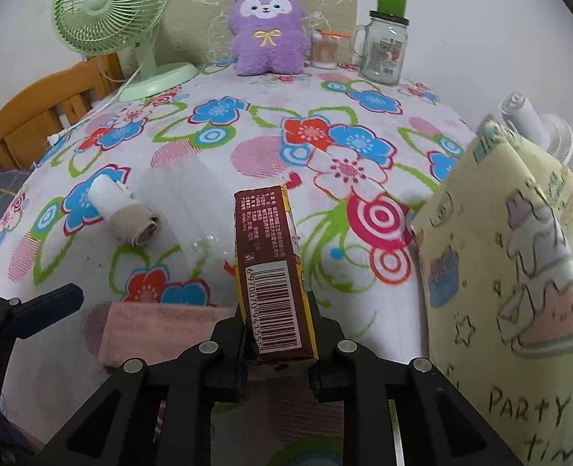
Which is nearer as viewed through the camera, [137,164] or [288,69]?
[137,164]

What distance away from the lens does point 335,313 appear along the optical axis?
0.425 feet

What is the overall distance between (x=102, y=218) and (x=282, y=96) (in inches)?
10.38

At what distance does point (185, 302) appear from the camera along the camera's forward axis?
0.130 m

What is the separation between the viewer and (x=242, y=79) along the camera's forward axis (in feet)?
1.167

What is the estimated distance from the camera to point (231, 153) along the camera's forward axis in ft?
0.704

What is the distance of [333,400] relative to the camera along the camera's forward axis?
0.218ft

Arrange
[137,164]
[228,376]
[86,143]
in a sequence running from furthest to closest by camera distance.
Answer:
1. [86,143]
2. [137,164]
3. [228,376]

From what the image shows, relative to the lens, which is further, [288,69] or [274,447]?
[288,69]

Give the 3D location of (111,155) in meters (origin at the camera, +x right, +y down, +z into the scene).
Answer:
(-0.202, -0.091, 0.225)

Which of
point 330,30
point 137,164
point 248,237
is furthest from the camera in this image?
point 330,30

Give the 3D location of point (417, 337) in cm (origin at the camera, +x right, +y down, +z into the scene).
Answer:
(7.6, 5.9, 11.9)

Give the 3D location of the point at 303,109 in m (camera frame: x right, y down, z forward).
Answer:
(0.022, -0.150, 0.274)

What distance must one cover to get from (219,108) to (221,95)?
0.049 meters

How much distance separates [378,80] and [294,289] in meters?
0.442

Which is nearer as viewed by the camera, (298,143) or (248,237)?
(248,237)

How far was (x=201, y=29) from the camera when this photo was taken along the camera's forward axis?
384 millimetres

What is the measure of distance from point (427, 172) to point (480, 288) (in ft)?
0.542

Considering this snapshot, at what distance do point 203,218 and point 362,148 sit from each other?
6.37 inches

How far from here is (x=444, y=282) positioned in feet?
0.351

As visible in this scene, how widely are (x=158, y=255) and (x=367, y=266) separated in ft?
0.444

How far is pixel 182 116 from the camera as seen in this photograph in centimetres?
27.0

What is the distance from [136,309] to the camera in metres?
0.114
